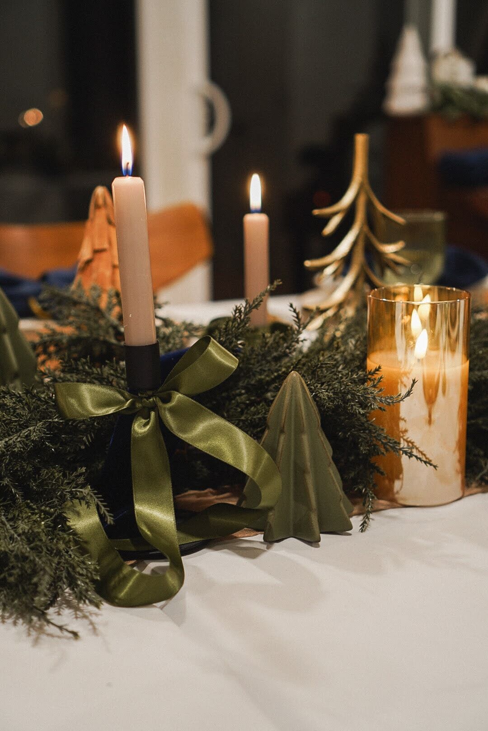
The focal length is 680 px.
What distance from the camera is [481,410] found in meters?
0.66

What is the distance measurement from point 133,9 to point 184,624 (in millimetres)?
3222

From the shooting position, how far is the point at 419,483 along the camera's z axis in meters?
0.58

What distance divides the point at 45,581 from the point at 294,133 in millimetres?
3301

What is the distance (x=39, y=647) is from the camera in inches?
16.3

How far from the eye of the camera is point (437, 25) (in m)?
3.90

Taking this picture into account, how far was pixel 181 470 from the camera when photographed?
62 centimetres

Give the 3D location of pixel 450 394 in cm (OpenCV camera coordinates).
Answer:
(17, 2, 56)

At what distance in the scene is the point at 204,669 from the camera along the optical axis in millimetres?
398

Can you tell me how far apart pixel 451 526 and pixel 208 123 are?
10.1 feet

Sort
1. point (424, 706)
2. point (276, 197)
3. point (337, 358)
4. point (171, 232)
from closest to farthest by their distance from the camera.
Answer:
point (424, 706) < point (337, 358) < point (171, 232) < point (276, 197)

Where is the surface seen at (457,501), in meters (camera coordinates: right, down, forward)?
(0.19, 0.12, 0.60)

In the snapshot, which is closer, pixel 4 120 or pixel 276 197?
pixel 4 120

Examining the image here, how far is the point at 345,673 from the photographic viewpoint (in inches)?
15.4

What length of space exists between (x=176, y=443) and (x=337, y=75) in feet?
10.9

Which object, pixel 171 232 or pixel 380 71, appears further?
pixel 380 71

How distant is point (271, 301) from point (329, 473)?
2.86 ft

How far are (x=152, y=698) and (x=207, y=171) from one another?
319 centimetres

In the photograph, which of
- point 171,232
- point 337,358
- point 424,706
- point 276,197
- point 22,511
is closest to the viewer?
point 424,706

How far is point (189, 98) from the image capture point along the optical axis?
10.6 ft

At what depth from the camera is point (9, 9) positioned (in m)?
2.79

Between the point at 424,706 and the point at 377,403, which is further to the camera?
the point at 377,403

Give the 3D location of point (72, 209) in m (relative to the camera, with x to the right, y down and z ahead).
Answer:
(-0.80, -0.73, 3.18)
